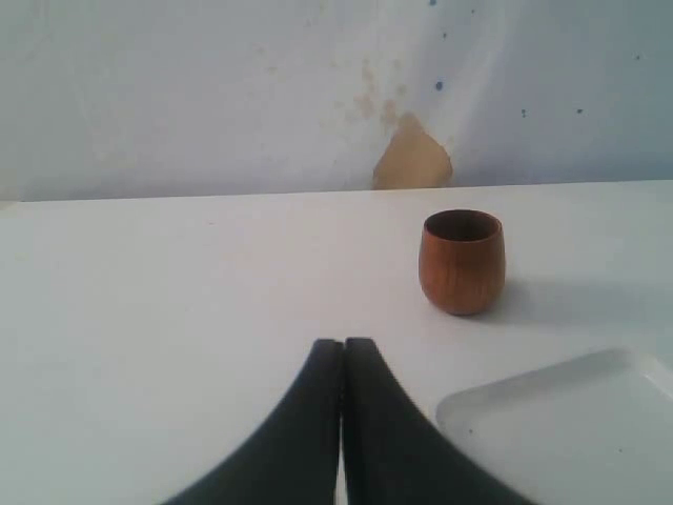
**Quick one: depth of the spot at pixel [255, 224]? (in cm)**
The depth is 67.2 centimetres.

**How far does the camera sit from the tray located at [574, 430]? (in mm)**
I'd say 335 millimetres.

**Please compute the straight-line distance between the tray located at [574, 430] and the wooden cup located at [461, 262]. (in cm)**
I get 14.2 centimetres.

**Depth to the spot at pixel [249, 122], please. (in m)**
Roughly 0.748 metres.

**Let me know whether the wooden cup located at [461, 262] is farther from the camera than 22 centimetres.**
Yes.

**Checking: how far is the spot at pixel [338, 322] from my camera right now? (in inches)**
The spot at pixel [338, 322] sits about 18.1 inches away.

